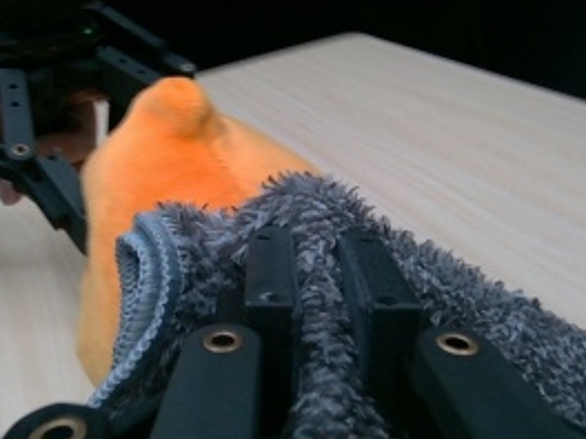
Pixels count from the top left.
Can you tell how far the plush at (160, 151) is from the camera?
13.9 centimeters.
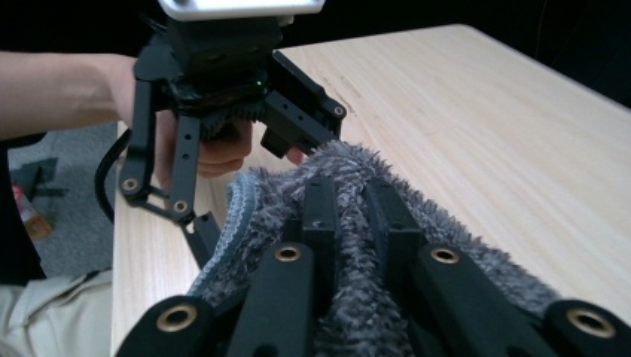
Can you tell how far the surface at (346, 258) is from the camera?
8.3 centimeters.
